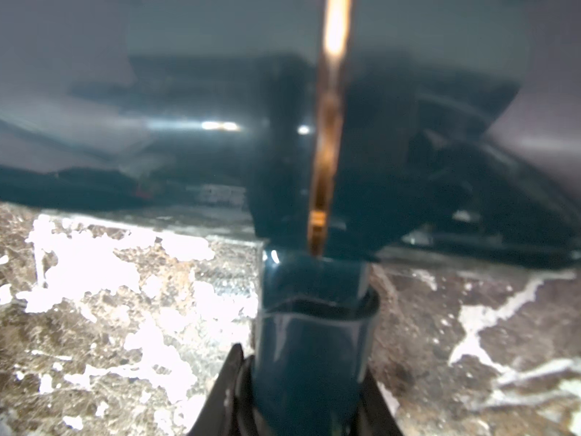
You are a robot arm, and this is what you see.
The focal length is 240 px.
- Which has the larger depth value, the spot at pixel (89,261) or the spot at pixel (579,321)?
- Of the spot at pixel (89,261) and the spot at pixel (579,321), the camera is farther from the spot at pixel (89,261).
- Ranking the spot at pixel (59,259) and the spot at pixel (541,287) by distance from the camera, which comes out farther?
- Comparing the spot at pixel (541,287) and the spot at pixel (59,259), the more distant object is the spot at pixel (59,259).
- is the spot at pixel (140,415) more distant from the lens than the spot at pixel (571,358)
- yes
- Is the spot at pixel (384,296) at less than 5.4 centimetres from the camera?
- no
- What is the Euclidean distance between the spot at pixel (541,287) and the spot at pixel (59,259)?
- The segment joining the spot at pixel (541,287) and the spot at pixel (59,259) has a length of 20.2 centimetres.
